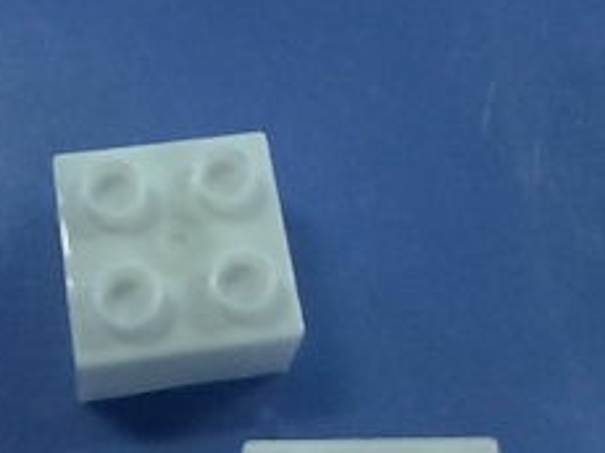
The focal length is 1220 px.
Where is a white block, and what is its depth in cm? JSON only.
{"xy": [180, 269], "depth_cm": 17.3}
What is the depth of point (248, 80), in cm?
21.1
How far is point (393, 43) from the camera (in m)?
0.218
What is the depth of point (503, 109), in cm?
21.5
